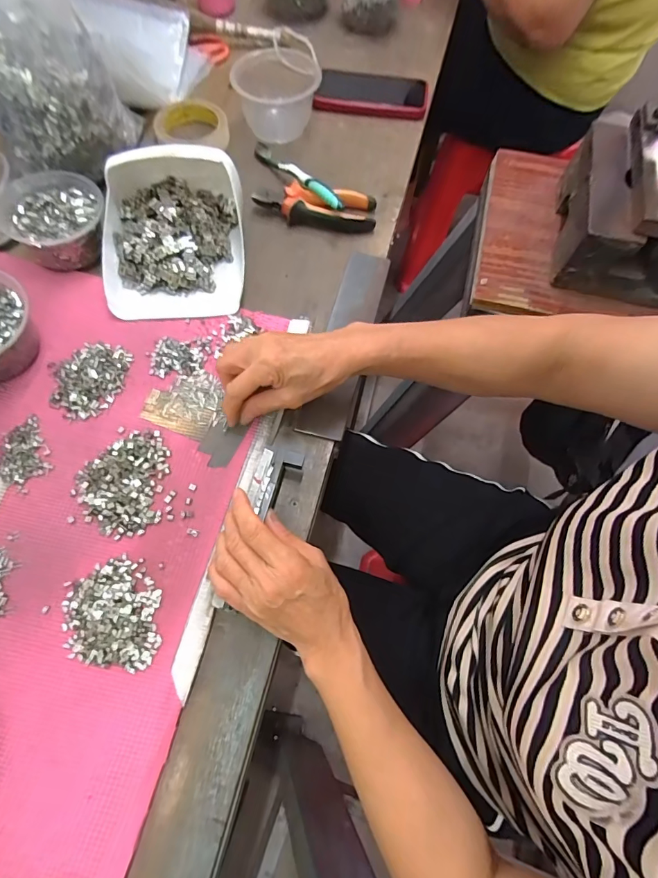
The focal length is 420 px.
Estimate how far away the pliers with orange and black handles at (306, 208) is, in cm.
52.1
